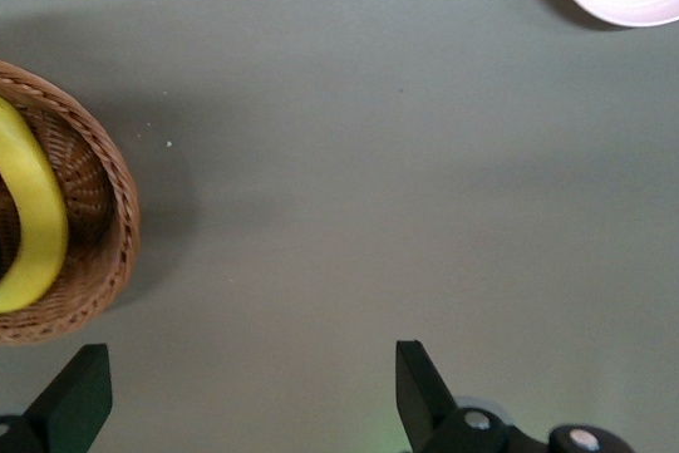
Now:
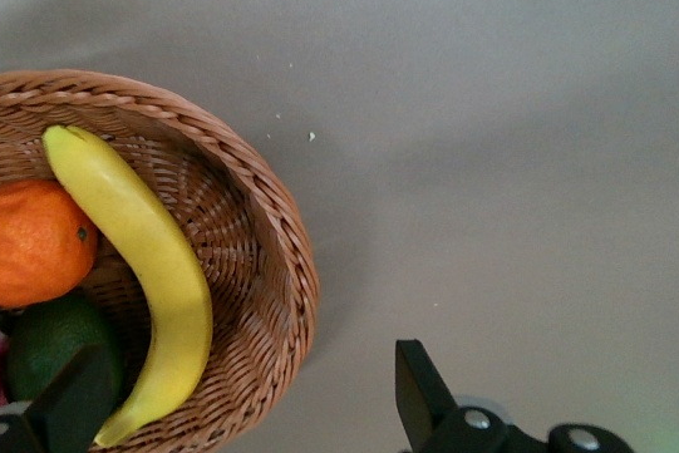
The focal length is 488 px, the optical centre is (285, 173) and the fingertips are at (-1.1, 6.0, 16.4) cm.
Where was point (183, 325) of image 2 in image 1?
[41, 250]
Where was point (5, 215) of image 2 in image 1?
out of view
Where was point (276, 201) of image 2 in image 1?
[122, 183]
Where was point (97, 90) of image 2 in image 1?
[18, 81]
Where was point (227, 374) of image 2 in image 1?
[67, 293]
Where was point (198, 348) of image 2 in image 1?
[50, 268]
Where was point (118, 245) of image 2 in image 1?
[8, 184]
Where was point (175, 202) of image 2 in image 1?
[59, 164]
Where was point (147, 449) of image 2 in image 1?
out of view
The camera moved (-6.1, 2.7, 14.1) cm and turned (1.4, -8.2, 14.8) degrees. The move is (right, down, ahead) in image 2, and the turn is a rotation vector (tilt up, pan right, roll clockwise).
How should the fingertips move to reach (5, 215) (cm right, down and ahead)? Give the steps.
In image 1: out of view, so can't triangulate
Depth ≈ 25.6 cm
Right of the camera ≈ -14.9 cm
Down from the camera ≈ 2.2 cm
Offset = (right, down, depth) - fingertips = (-14.9, 2.2, 25.6) - (-1.1, 6.0, 16.4) = (-13.8, -3.8, 9.2) cm
If I closed now, would that point be between the fingertips? no
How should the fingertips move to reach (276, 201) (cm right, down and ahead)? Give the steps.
In image 1: (122, 183)
Lens distortion: small
Without the rotation = (122, 183) rotated by (-1.4, 8.2, -14.8) degrees = (205, 225)
Disparity in x = 205 - 276 = -71 px
Pixels from centre = 205 - 285 = -80 px
Depth = (focal length · move right - pixels from centre · move ahead) / disparity = (488 · (-6.1) - (-80) · 14.1) / (-71) = (-2976.8 - (-1128)) / (-71) = -1848.8 / (-71) = 26.0 cm
Right of the camera = (x - centre x) · depth / focal length = (276 - 285) · 26.0 / 488 = -0.5 cm
Down from the camera = (y - centre y) · depth / focal length = (201 - 173) · 26.0 / 488 = 1.5 cm
Offset = (right, down, depth) - fingertips = (-0.5, 1.5, 26.0) - (-1.1, 6.0, 16.4) = (0.6, -4.5, 9.6) cm
If I closed now, would that point be between the fingertips? no
